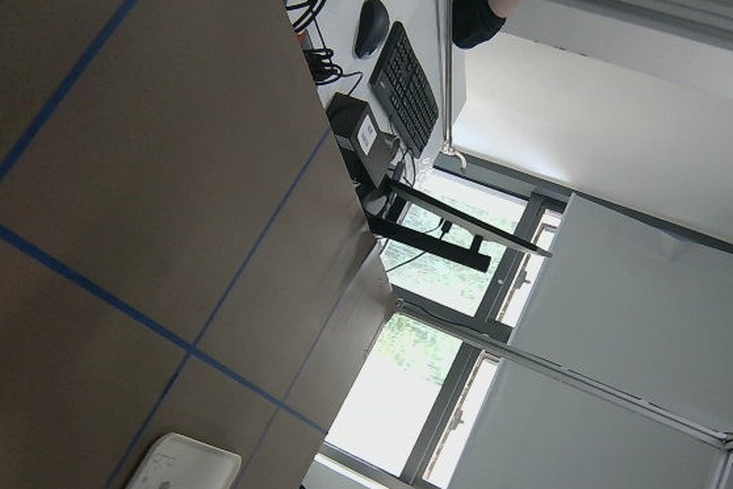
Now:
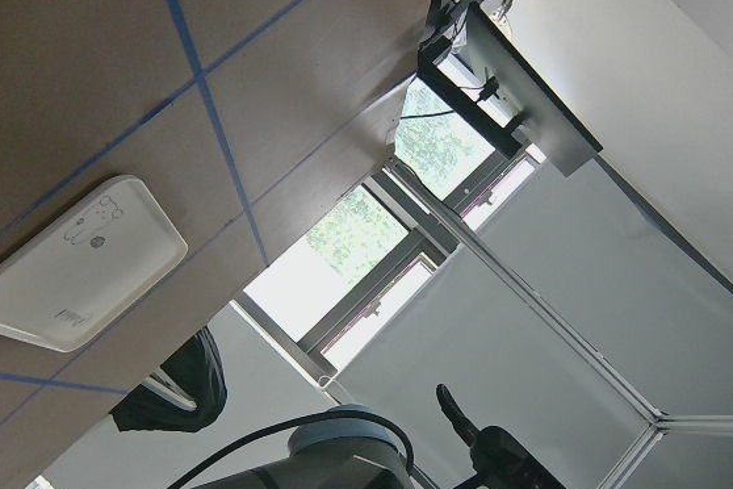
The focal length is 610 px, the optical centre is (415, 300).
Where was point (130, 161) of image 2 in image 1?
[165, 423]
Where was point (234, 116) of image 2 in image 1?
[232, 354]
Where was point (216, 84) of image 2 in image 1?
[206, 346]
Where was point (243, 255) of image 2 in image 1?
[297, 436]
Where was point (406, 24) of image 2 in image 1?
[346, 221]
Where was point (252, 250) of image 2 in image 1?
[304, 429]
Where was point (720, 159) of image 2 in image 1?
[714, 165]
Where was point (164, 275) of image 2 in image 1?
[232, 483]
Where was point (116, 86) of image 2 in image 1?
[132, 387]
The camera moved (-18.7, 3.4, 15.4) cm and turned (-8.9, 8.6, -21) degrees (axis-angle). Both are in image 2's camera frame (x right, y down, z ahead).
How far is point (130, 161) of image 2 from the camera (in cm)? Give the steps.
Same point in image 1: (165, 423)
Lens distortion: small
Corrected for the turn = (165, 423) rotated by (8.9, -8.6, 21) degrees = (42, 213)
Parallax in x = 42 - 130 = -88 px
Pixels from centre = 42 - 415 = -373 px
Depth = (focal length × move right - pixels from centre × move ahead) / parallax = (610 × (-18.7) - (-373) × 15.4) / (-88) = (-11407 - (-5744.2)) / (-88) = -5662.8 / (-88) = 64.4 cm
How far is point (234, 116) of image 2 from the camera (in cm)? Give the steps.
Same point in image 1: (232, 354)
Lens distortion: small
Corrected for the turn = (232, 354) rotated by (8.9, -8.6, 21) degrees = (137, 170)
Parallax in x = 137 - 234 = -97 px
Pixels from centre = 137 - 415 = -278 px
Depth = (focal length × move right - pixels from centre × move ahead) / parallax = (610 × (-18.7) - (-278) × 15.4) / (-97) = (-11407 - (-4281.2)) / (-97) = -7125.8 / (-97) = 73.5 cm
